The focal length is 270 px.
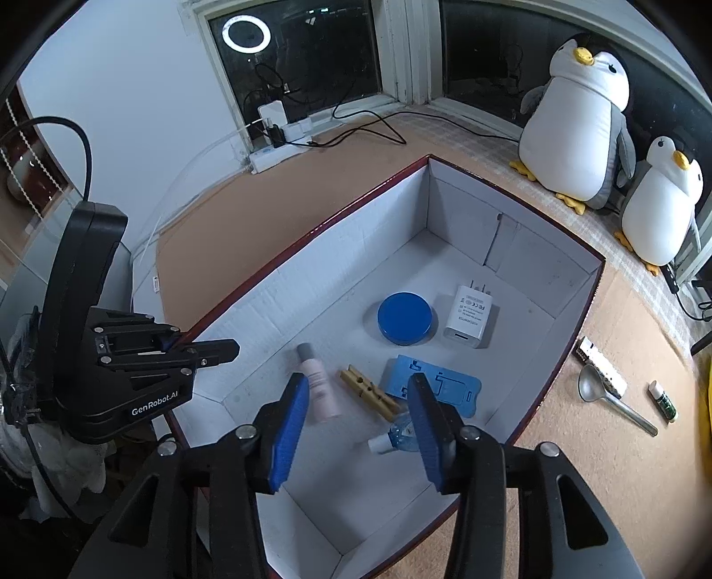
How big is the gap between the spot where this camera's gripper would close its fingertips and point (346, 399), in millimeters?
111

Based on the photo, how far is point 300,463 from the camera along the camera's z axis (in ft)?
0.680

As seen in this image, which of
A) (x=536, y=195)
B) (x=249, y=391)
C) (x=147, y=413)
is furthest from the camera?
(x=536, y=195)

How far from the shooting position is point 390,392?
0.723 feet

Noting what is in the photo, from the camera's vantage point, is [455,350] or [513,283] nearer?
[455,350]

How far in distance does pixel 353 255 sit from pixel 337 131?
0.402 metres

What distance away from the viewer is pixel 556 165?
11.33 inches

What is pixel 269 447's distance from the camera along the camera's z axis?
2.83 inches

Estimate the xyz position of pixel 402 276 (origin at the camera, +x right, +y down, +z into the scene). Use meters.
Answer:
(0.047, -0.035, 0.285)

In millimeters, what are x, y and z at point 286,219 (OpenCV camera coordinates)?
(-97, -125, 359)

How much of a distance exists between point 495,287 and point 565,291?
0.256 feet

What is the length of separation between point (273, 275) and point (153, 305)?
27.7 cm

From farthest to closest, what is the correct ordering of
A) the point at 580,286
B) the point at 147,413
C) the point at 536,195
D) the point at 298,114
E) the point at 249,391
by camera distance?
1. the point at 298,114
2. the point at 536,195
3. the point at 249,391
4. the point at 580,286
5. the point at 147,413

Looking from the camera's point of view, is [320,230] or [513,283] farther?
[513,283]

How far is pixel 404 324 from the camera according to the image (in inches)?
9.61

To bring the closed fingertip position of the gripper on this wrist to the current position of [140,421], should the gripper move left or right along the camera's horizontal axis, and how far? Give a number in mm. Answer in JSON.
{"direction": "left", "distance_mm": 107}

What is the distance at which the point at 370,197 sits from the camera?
212mm

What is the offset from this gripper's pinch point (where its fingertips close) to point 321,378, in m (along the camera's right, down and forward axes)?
(-0.032, 0.023, 0.103)

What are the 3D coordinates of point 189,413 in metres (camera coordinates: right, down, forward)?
(-0.127, 0.078, 0.170)

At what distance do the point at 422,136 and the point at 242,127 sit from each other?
34.6 centimetres

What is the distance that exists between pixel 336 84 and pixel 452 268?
52.6cm

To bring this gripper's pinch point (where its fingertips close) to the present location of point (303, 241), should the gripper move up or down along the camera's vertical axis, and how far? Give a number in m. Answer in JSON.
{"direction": "up", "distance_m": 0.087}

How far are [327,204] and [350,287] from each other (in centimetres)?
15.1

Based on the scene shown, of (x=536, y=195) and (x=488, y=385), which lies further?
(x=536, y=195)

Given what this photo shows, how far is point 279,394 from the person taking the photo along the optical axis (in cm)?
24.0

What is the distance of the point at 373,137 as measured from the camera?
18.00 inches

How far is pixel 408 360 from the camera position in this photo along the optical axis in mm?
231
